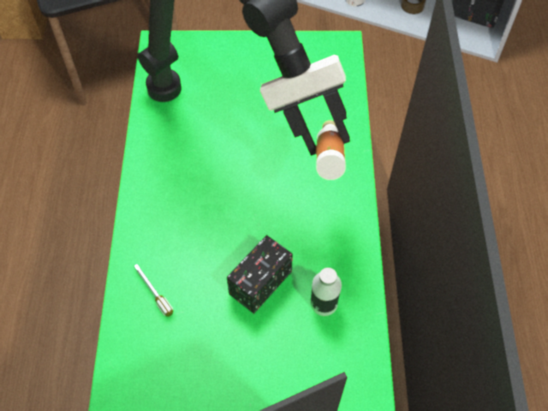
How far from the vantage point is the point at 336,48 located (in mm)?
1697

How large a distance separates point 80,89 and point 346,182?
4.475 ft

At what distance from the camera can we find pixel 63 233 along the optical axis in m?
2.282

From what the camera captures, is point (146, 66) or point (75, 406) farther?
point (75, 406)

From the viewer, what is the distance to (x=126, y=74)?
2640 millimetres

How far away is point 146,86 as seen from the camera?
1590mm

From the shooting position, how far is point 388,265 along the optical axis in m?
2.222

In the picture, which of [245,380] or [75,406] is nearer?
[245,380]

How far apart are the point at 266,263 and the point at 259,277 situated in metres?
0.033

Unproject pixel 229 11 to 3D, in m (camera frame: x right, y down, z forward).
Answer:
(-0.183, -0.789, 2.818)

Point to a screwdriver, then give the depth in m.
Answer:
(158, 298), 1.332 m

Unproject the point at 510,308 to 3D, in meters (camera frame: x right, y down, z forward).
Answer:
(0.734, 0.320, 2.146)

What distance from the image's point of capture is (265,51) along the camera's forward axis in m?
1.691

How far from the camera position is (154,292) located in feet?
4.406

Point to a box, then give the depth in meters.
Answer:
(259, 273), 1.291 meters

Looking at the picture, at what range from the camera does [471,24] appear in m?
2.761

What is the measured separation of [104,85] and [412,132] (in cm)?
125.6

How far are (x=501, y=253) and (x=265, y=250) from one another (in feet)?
3.936

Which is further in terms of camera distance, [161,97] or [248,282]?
[161,97]
